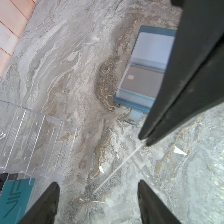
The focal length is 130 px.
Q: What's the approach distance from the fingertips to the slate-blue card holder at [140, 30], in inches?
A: 9.2 in
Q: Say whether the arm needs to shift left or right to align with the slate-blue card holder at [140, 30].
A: Right
